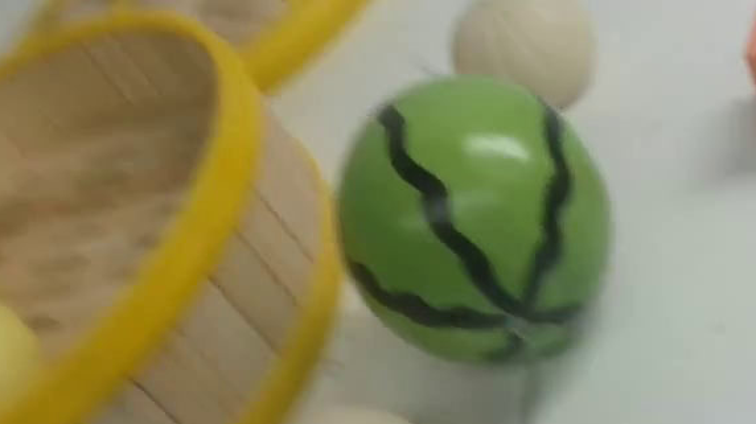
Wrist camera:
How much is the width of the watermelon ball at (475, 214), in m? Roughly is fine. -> Around 0.07 metres across.
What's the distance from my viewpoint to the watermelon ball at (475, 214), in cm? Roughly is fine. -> 29 centimetres from the camera.
